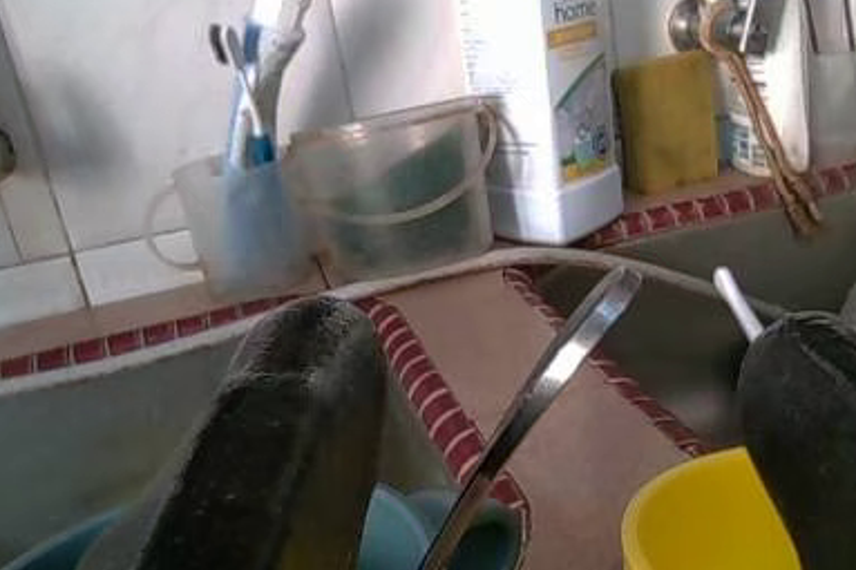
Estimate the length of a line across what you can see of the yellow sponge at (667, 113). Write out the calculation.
Real span ≈ 9.0 cm
Edges: (660, 58), (677, 184)
Span in the image = √((677 − 660)² + (184 − 58)²) = 127 px
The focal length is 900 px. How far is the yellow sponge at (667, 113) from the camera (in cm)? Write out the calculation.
Depth = focal length × real span ÷ span in the image = 900 × 9.0 ÷ 127 = 63.8 cm
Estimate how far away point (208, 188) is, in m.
0.529
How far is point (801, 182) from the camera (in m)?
0.629
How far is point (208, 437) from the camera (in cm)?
6.8
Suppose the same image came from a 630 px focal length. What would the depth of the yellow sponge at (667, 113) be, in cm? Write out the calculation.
Depth = focal length × real span ÷ span in the image = 630 × 9.0 ÷ 127 = 44.6 cm
